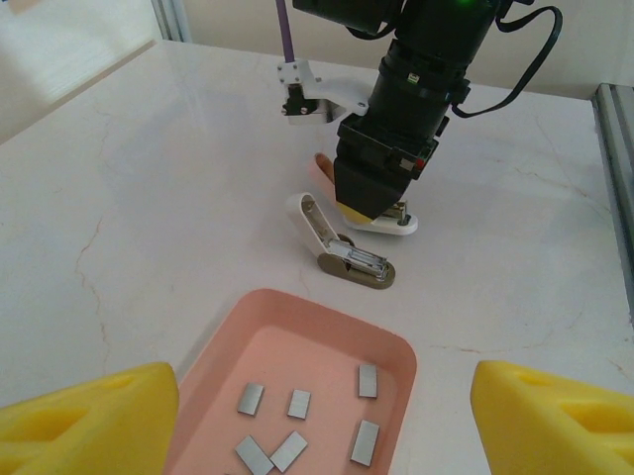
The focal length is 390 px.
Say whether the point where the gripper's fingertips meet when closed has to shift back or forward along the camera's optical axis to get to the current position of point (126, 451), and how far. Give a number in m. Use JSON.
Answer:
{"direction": "back", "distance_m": 0.021}

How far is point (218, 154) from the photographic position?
18.29 inches

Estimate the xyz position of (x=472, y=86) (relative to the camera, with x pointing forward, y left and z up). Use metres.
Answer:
(0.563, -0.225, 0.219)

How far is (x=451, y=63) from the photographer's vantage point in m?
0.250

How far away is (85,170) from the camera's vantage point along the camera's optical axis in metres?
0.452

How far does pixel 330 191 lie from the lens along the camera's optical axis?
34.9cm

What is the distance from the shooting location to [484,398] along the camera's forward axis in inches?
3.41

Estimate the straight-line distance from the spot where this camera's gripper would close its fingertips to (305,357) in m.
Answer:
0.203

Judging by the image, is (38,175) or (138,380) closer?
(138,380)

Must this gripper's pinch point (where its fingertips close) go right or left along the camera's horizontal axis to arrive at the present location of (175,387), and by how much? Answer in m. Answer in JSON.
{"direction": "left", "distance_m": 0.037}

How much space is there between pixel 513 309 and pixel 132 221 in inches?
14.31

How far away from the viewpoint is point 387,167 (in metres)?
0.288

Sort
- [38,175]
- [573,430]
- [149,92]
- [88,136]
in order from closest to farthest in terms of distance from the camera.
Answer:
[573,430]
[38,175]
[88,136]
[149,92]

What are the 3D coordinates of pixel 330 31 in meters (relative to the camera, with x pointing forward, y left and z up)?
(0.645, -0.021, 0.343)

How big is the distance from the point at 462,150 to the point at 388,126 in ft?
0.709

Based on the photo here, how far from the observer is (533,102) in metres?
0.527

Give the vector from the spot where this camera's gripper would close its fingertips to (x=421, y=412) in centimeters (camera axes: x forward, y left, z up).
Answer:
(16.9, -6.9, -8.4)

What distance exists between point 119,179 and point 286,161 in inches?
7.51

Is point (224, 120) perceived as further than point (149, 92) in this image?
No

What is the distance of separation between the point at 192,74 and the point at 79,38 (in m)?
0.171

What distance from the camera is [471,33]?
23.9 cm

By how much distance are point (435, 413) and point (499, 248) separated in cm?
16.9

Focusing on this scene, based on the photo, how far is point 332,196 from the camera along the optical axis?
1.152 ft

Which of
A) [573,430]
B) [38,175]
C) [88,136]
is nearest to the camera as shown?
[573,430]

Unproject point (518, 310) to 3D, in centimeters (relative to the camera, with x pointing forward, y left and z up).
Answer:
(31.3, -16.3, -5.9)

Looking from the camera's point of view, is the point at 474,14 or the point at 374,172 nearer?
the point at 474,14

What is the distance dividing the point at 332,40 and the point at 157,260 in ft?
1.614
